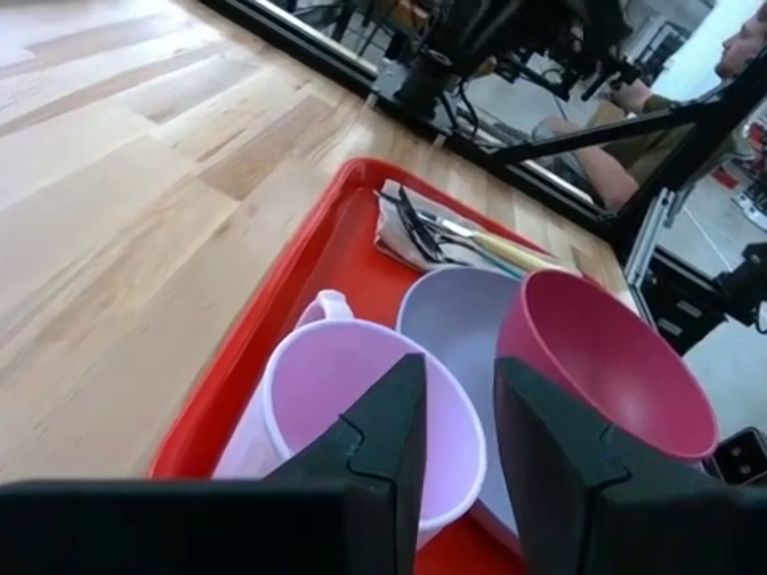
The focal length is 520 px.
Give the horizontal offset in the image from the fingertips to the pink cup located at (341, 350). 0.043 m to the left
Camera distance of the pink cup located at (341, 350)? 0.212 m
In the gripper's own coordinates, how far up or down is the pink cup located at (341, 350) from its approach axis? 0.040 m down
